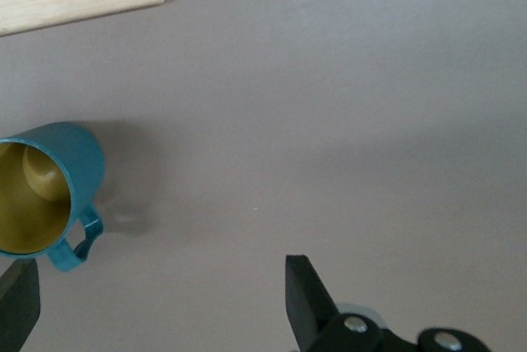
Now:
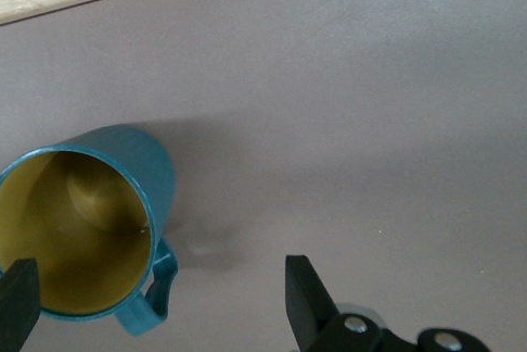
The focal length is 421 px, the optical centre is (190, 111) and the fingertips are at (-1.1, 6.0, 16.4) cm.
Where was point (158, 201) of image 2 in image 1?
[87, 181]
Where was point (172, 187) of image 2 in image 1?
[102, 170]
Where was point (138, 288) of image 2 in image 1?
[62, 236]
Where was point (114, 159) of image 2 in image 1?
[52, 150]
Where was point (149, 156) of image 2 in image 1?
[82, 148]
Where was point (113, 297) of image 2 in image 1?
[46, 242]
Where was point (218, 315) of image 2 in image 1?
[133, 267]
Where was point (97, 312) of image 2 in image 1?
[33, 252]
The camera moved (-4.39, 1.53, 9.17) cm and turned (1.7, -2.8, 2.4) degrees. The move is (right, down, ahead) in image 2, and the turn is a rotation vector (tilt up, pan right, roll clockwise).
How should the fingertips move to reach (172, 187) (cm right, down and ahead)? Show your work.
Match in image 1: (102, 170)
Lens distortion: small
Without the rotation = (102, 170) rotated by (-1.7, 2.8, -2.4) degrees = (126, 185)
Disparity in x = 126 - 172 = -46 px
Pixels from centre = 126 - 190 = -64 px
Depth = (focal length * move right - pixels from centre * move ahead) / disparity = (421 * (-4.39) - (-64) * 9.17) / (-46) = (-1848.19 - (-586.88)) / (-46) = -1261.31 / (-46) = 27.4 cm
Right of the camera = (x - centre x) * depth / focal length = (172 - 190) * 27.4 / 421 = -1.2 cm
Down from the camera = (y - centre y) * depth / focal length = (187 - 111) * 27.4 / 421 = 4.9 cm
Offset = (right, down, depth) - fingertips = (-1.2, 4.9, 27.4) - (-1.1, 6.0, 16.4) = (-0.1, -1.1, 11.0) cm
Would closing now pinch that exact spot? no
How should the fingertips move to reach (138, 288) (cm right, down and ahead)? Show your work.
Match in image 1: (62, 236)
Lens distortion: small
Without the rotation = (62, 236) rotated by (-1.7, 2.8, -2.4) degrees = (89, 253)
Disparity in x = 89 - 138 = -49 px
Pixels from centre = 89 - 190 = -101 px
Depth = (focal length * move right - pixels from centre * move ahead) / disparity = (421 * (-4.39) - (-101) * 9.17) / (-49) = (-1848.19 - (-926.17)) / (-49) = -922.02 / (-49) = 18.8 cm
Right of the camera = (x - centre x) * depth / focal length = (138 - 190) * 18.8 / 421 = -2.3 cm
Down from the camera = (y - centre y) * depth / focal length = (288 - 111) * 18.8 / 421 = 7.9 cm
Offset = (right, down, depth) - fingertips = (-2.3, 7.9, 18.8) - (-1.1, 6.0, 16.4) = (-1.2, 1.9, 2.4) cm
Would closing now pinch that exact spot? no
